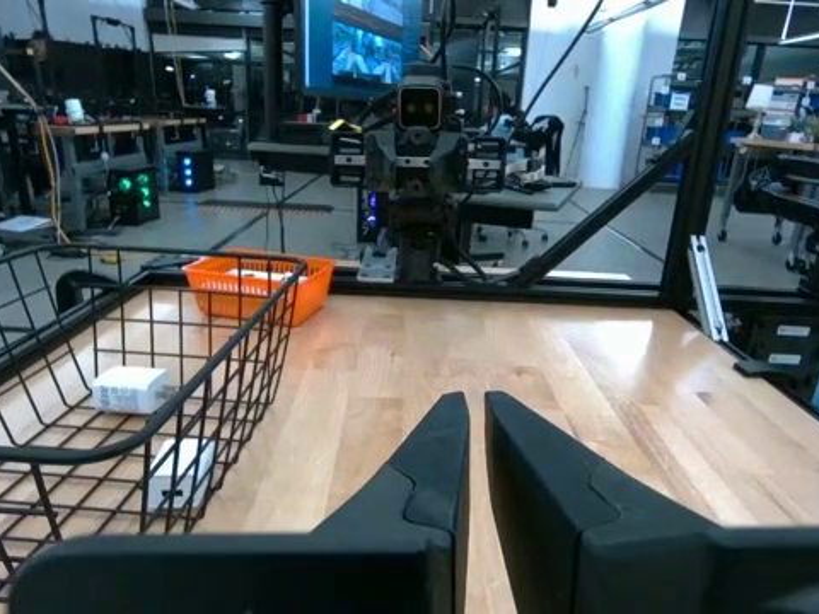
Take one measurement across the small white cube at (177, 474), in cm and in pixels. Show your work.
Actual span ≈ 3.4 cm
Endpoints: (149, 474), (210, 474)
Span in pixels = 210 - 149 = 61 px
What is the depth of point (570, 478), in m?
0.070
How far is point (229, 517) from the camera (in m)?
0.328
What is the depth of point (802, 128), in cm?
393.6
